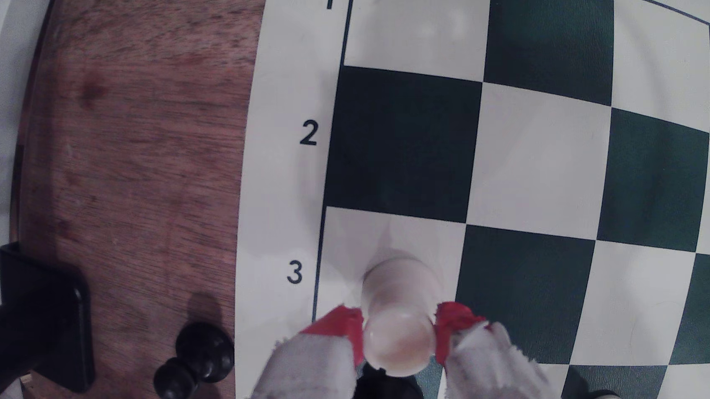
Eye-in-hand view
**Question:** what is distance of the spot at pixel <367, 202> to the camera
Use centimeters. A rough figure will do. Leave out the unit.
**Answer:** 13

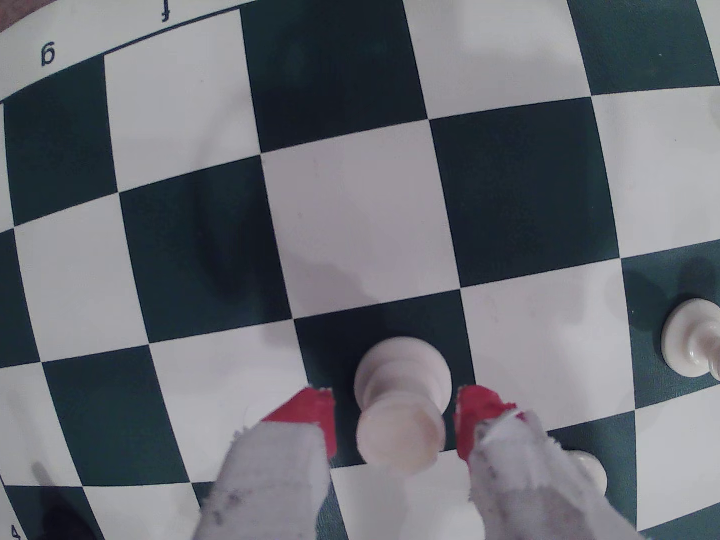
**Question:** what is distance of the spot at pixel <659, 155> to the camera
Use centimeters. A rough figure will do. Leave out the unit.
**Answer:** 13

